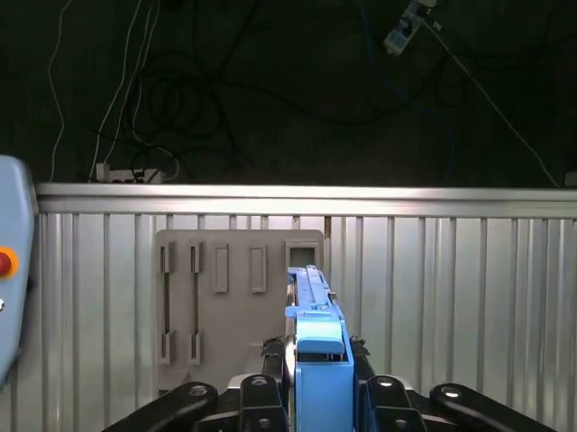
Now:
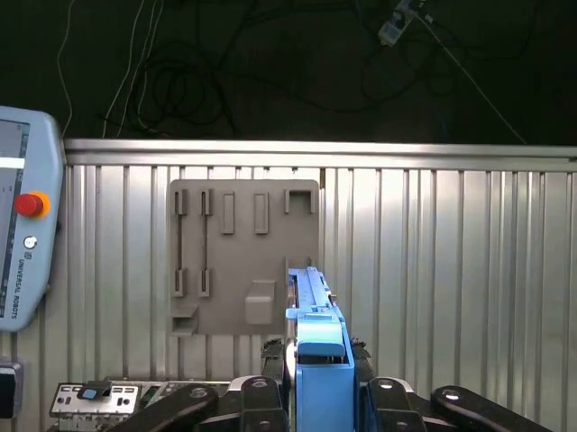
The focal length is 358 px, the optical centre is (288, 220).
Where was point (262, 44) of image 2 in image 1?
[263, 53]
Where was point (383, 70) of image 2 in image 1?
[389, 80]
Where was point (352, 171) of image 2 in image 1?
[361, 219]
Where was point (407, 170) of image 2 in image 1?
[423, 218]
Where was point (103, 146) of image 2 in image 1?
[81, 191]
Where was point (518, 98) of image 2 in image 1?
[531, 109]
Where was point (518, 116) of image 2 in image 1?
[531, 128]
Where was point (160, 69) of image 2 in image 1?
[156, 80]
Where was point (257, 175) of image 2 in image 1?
[254, 224]
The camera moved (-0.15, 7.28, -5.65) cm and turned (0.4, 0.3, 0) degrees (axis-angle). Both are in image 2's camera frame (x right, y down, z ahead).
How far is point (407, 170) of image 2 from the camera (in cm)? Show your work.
Same point in image 1: (423, 218)
Lens distortion: small
With the camera's turn undone = (423, 218) rotated by (-0.4, -0.3, 0) degrees = (421, 221)
Disparity in y = 221 - 170 = 51 px
Pixels from centre = 221 - 220 = 1 px
Depth = (focal length · move down - pixels from centre · move ahead) / disparity = (358 · 7.28 - 1 · (-5.65)) / 51 = (2606.24 - (-5.65)) / 51 = 2611.89 / 51 = 51.2 cm
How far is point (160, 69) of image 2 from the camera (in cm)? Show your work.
Same point in image 1: (156, 80)
Lens distortion: small
With the camera's turn undone = (156, 80) rotated by (-0.4, -0.3, 0) degrees = (154, 83)
Disparity in y = 83 - 69 = 14 px
Pixels from centre = 83 - 220 = -137 px
Depth = (focal length · move down - pixels from centre · move ahead) / disparity = (358 · 7.28 - (-137) · (-5.65)) / 14 = (2606.24 - 774.05) / 14 = 1832.19 / 14 = 130.9 cm
